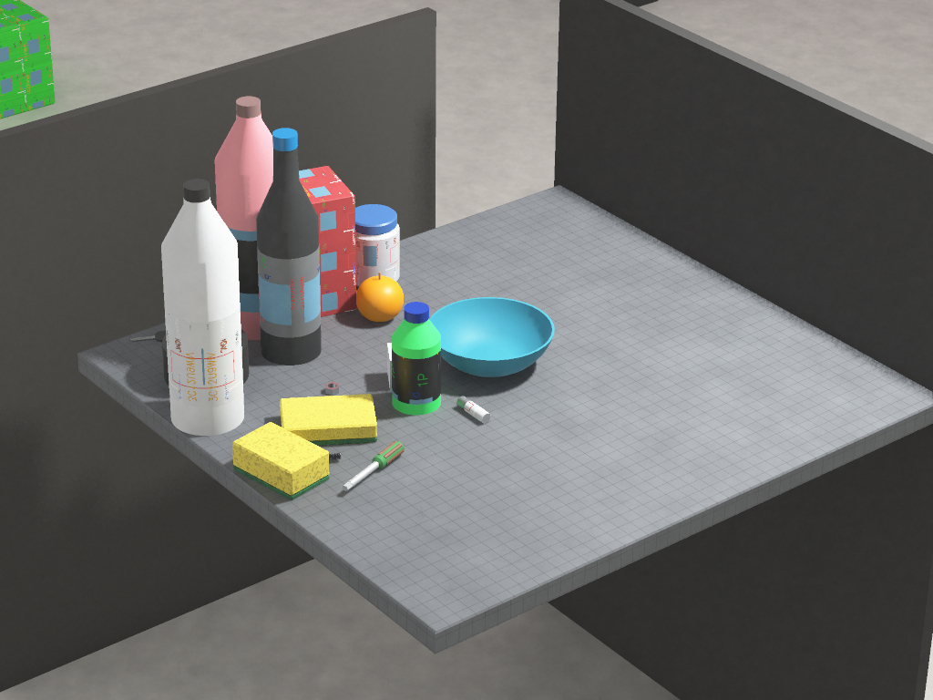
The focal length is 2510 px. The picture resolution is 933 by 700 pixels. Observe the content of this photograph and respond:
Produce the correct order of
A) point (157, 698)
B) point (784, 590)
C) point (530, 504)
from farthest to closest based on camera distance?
point (157, 698), point (784, 590), point (530, 504)

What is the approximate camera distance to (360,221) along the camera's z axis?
10.693 ft

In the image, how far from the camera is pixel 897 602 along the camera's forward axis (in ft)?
10.70

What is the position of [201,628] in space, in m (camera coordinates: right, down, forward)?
(-0.408, 0.430, 3.869)

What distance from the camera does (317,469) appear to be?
288.0 centimetres

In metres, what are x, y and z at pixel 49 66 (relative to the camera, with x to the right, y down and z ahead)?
(-0.911, -0.621, 5.482)

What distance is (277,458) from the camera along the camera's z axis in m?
2.87

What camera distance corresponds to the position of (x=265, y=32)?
5.89 m

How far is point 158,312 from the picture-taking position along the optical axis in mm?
3620

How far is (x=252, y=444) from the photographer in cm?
289.5

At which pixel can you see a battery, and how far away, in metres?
(473, 409), 3.018 metres

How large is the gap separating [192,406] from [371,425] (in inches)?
8.36

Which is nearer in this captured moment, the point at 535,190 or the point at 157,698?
the point at 157,698

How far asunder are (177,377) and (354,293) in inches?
14.14

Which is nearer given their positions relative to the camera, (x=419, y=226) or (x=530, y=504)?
(x=530, y=504)

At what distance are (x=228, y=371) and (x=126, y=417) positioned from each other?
2.450 ft

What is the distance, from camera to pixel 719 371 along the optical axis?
3126 mm

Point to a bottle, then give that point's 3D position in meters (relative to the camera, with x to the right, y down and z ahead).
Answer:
[416,363], at (-0.059, 0.016, 2.992)

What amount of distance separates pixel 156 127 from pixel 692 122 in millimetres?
751
